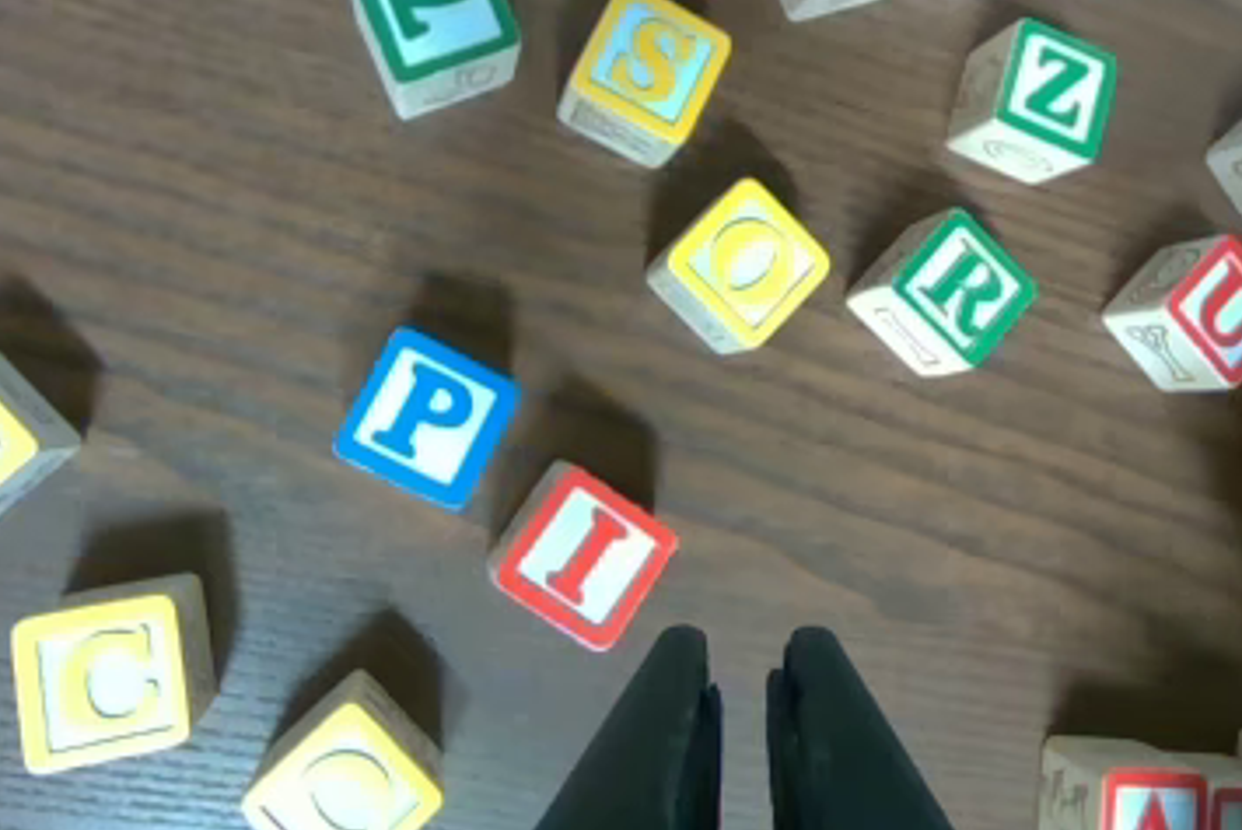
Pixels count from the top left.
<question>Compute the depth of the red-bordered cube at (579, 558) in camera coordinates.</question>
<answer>24.6cm</answer>
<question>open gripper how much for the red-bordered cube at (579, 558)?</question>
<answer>3.3cm</answer>
